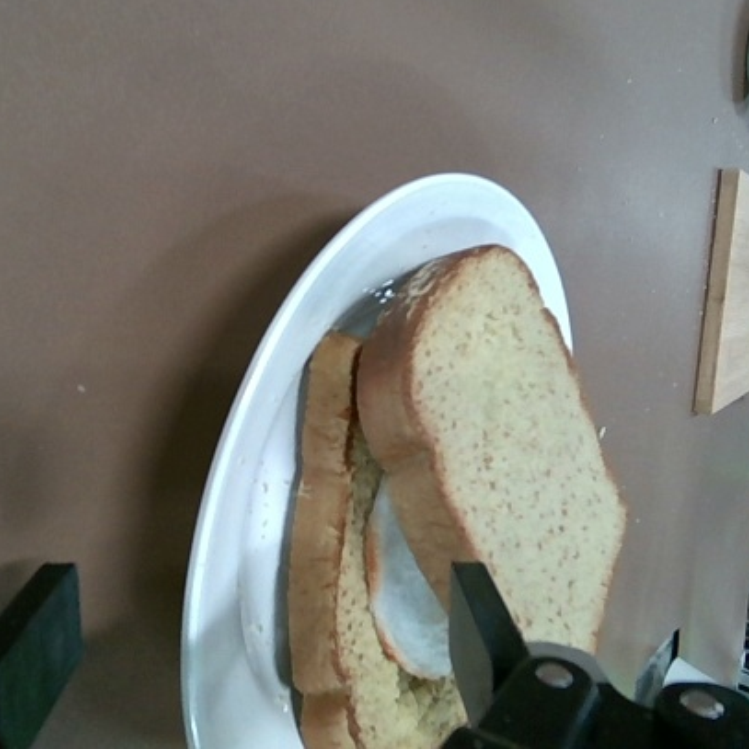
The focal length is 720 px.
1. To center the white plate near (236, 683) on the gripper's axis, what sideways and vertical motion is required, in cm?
Left: 0.9 cm, down: 3.8 cm
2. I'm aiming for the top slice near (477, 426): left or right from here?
Right
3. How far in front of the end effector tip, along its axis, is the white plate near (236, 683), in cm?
2.2 cm
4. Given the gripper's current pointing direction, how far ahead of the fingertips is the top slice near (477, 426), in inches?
1.9 in
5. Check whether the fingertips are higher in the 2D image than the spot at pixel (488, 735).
Yes
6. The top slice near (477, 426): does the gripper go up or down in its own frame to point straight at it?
Up
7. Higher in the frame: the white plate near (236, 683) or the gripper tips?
The gripper tips
